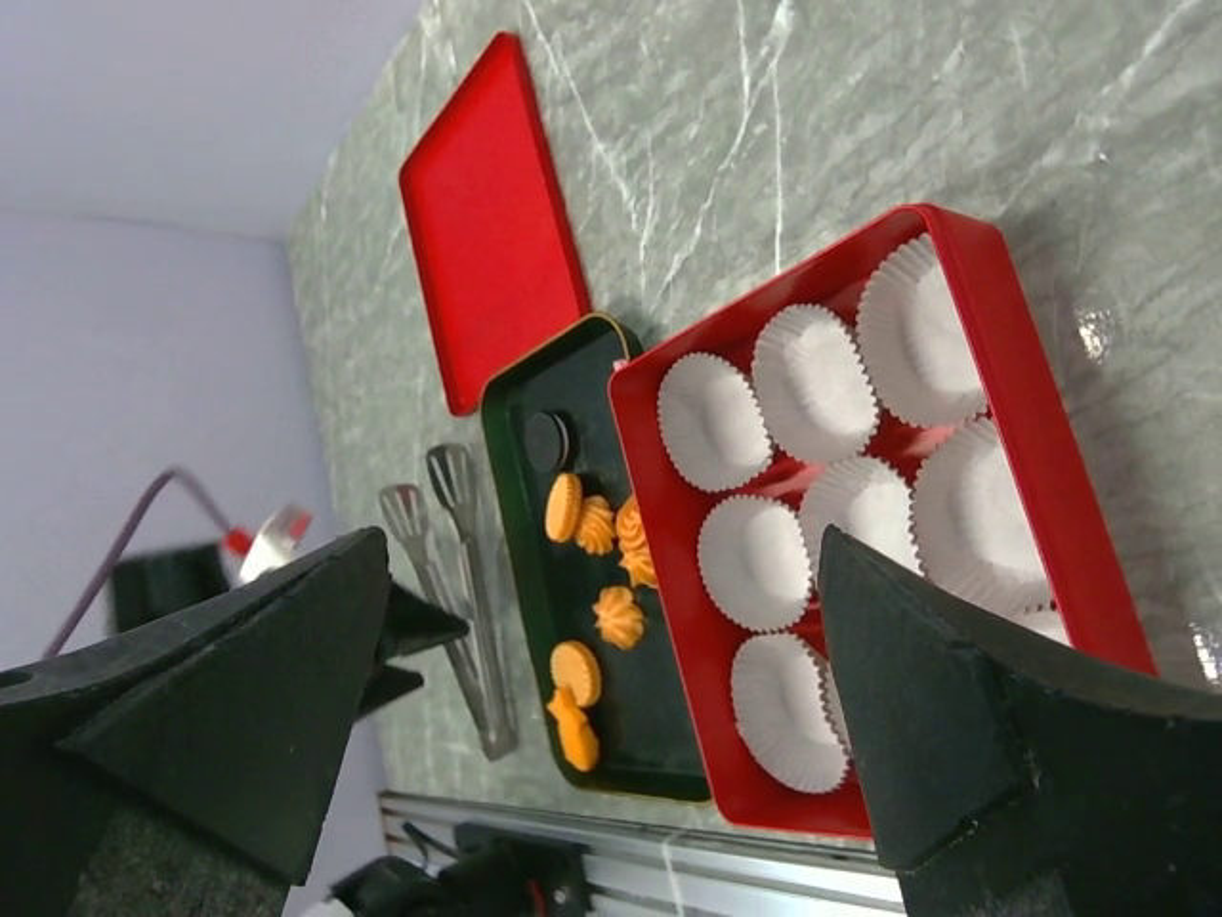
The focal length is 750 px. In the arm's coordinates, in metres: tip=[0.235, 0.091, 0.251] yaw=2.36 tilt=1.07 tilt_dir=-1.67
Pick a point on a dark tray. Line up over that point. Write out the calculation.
Dark tray: pixel (642, 721)
Going straight down, the gripper lands at: (1065, 449)
Offset right in the image ≈ -0.248 m
Offset up in the image ≈ -0.209 m
Image right, in the arm's axes = (cos(yaw), sin(yaw)) = (cos(2.36), sin(2.36)) = (-0.710, 0.704)
Image up, in the arm's axes = (-sin(yaw), cos(yaw)) = (-0.704, -0.710)
Move = offset right × image right + offset up × image up = -0.248 × (-0.710, 0.704) + (-0.209) × (-0.704, -0.710) = (0.323, -0.026) m
Target = tip + move = (0.235, 0.091) + (0.323, -0.026) = (0.558, 0.065) m
Distance to move = √(0.323² + (-0.026)²) = 0.324 m
Lined up to begin with (within 0.02 m)? 0.324 ≥ 0.02, so no
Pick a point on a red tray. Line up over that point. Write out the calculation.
Red tray: pixel (1024, 402)
Going straight down, the gripper lands at: (1065, 449)
Offset right in the image ≈ -0.003 m
Offset up in the image ≈ 0.021 m
Image right, in the arm's axes = (cos(yaw), sin(yaw)) = (cos(2.36), sin(2.36)) = (-0.710, 0.704)
Image up, in the arm's axes = (-sin(yaw), cos(yaw)) = (-0.704, -0.710)
Move = offset right × image right + offset up × image up = -0.003 × (-0.710, 0.704) + 0.021 × (-0.704, -0.710) = (-0.013, -0.017) m
Target = tip + move = (0.235, 0.091) + (-0.013, -0.017) = (0.222, 0.074) m
Distance to move = √((-0.013)² + (-0.017)²) = 0.021 m
Lined up to begin with (within 0.02 m)? 0.021 ≥ 0.02, so no
